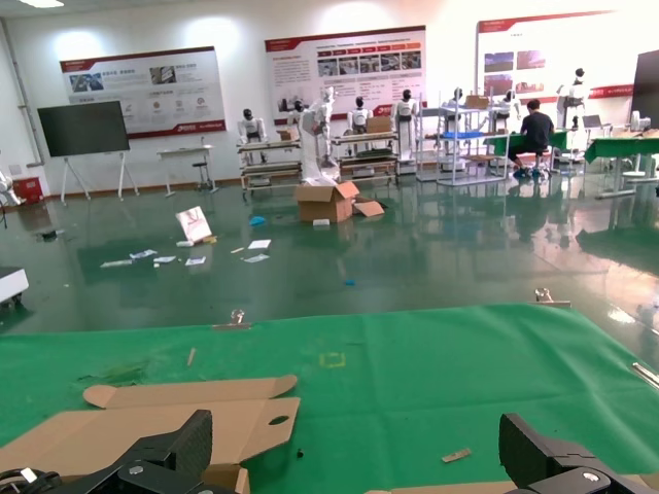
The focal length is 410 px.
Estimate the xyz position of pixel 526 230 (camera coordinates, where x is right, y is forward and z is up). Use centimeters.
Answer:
(196.6, 405.2, 19.8)

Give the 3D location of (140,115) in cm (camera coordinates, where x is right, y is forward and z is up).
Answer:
(-325.0, 680.9, 227.7)

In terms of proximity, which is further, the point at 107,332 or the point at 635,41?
the point at 635,41

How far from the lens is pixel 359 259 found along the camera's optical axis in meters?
3.472

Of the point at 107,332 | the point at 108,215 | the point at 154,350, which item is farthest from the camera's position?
the point at 108,215

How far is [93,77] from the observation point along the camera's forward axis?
6.556m

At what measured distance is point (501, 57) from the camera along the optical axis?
21.568ft

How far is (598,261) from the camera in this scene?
10.435 ft

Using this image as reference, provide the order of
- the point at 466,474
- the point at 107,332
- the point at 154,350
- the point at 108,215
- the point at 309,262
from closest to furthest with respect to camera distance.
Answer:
1. the point at 466,474
2. the point at 154,350
3. the point at 107,332
4. the point at 309,262
5. the point at 108,215

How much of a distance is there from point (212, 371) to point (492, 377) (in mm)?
416

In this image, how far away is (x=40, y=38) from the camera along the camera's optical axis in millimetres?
6358

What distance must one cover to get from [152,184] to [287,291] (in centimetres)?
533.3

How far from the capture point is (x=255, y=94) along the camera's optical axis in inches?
278.18

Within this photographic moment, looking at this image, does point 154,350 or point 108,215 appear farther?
point 108,215

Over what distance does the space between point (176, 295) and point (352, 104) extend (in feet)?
17.748

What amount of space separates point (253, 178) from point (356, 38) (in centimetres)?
300.3

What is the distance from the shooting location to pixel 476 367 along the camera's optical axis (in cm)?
58.1

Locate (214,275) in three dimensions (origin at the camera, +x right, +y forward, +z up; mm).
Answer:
(-956, 3297, -210)

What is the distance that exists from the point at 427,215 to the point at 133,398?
14.625 feet

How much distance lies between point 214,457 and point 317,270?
2887 millimetres

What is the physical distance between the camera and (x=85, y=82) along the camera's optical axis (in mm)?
6565

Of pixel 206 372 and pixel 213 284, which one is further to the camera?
pixel 213 284

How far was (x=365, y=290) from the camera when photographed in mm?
2865
